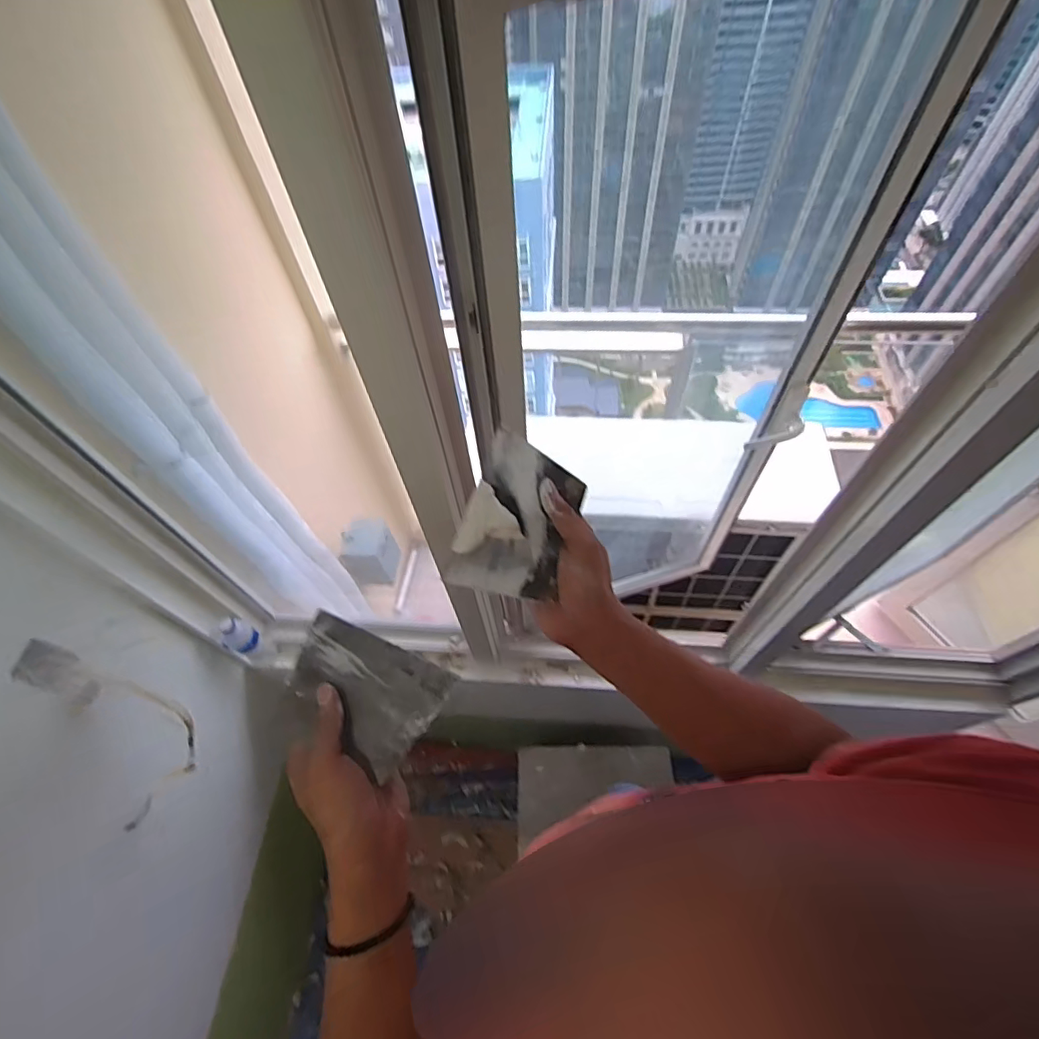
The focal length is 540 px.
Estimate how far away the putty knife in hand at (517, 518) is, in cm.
45.7
